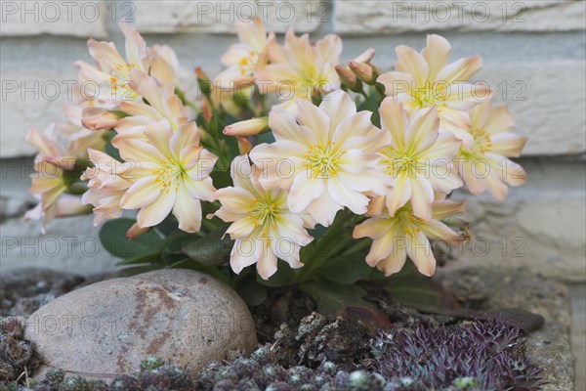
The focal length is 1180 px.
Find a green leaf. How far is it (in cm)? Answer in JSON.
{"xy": [346, 303], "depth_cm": 45.6}
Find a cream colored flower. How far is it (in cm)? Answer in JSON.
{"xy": [323, 157], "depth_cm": 41.6}
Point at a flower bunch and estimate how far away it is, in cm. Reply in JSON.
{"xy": [277, 154], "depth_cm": 41.2}
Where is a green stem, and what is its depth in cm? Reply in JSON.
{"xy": [325, 247], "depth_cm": 45.9}
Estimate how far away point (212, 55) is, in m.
0.543
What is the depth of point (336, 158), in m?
0.415
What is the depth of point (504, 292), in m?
0.531
